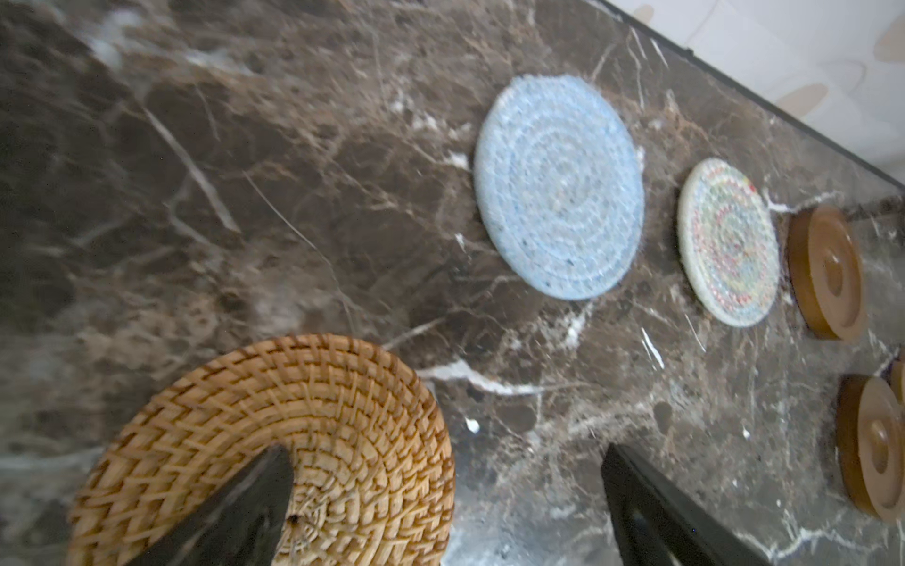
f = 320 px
<question>Point the gripper at the grey-blue coaster seen at <557, 171>: going by the camera picture, up or down?</question>
<answer>Up.</answer>
<question>Give the along-axis distance from the fingertip plane to the grey-blue coaster seen at <557, 171>. Roughly is fine. Spell it out.</question>
<answer>Ten centimetres.</answer>
<question>Relative to the hand, does the grey-blue coaster seen at <557, 171> fall on the left or right?</question>
<answer>Right.</answer>
<question>Need the left-right offset of the rattan coaster seen at <318, 394> wrt the fingertips. Roughly is fine. Spell it out.</question>
<answer>Four centimetres to the left.</answer>
<question>Sideways adjustment for the wooden disc seen at <825, 258>? Roughly is fine. Spell it out.</question>
<answer>Thirty-one centimetres to the right.</answer>
<question>What forward advance puts the fingertips level with the wooden disc seen at <825, 258>? Roughly is fine. Spell it out.</question>
<answer>Eighteen centimetres.</answer>
<question>camera to the rattan coaster seen at <318, 394> distance pls
Roughly is fine. Spell it out.</question>
<answer>Ten centimetres.</answer>
